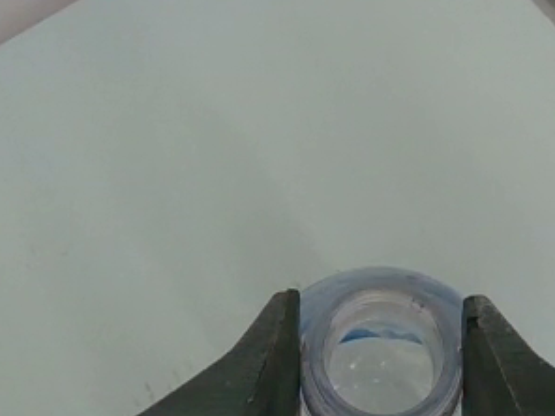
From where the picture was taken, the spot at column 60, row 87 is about 0.44 m away.
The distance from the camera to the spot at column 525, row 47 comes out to 0.38 m.
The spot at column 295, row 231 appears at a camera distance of 0.37 m.
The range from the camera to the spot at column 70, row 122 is 0.43 m.
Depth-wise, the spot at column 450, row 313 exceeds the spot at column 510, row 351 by 0.05 m.
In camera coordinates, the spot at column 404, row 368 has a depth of 0.15 m.
